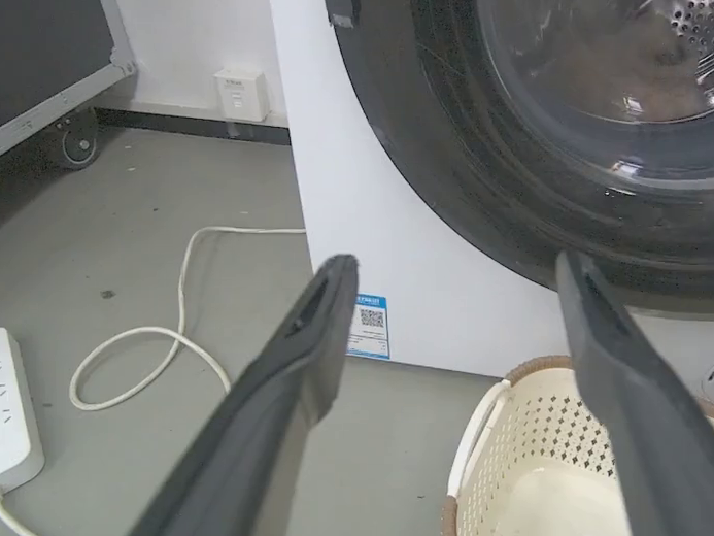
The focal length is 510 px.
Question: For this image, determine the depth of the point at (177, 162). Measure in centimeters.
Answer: Approx. 113.4 cm.

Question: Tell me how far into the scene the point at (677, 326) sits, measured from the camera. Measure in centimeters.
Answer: Approx. 46.1 cm.

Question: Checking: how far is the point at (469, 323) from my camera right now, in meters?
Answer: Approx. 0.549 m.

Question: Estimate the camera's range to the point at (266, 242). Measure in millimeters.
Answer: Approx. 893 mm.

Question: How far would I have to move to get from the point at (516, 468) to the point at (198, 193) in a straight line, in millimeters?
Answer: Approx. 774 mm.

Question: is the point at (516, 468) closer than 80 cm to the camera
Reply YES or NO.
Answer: YES.

